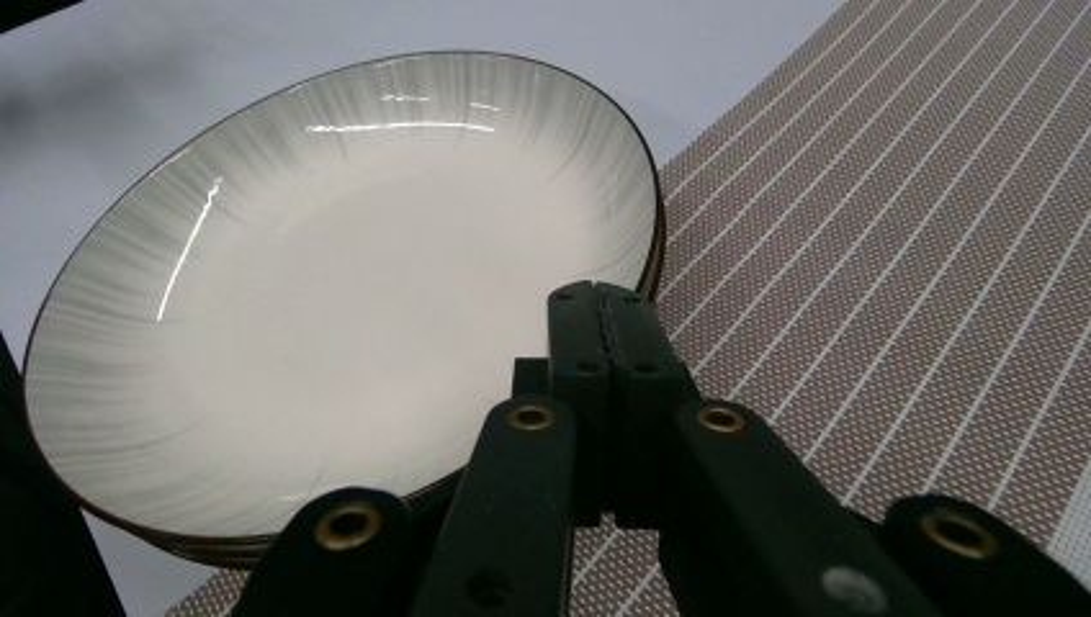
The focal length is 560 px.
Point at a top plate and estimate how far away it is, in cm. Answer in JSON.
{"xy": [294, 314], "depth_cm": 20.3}
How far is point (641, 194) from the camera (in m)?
0.176
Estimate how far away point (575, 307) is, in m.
0.104
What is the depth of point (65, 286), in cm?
18.1
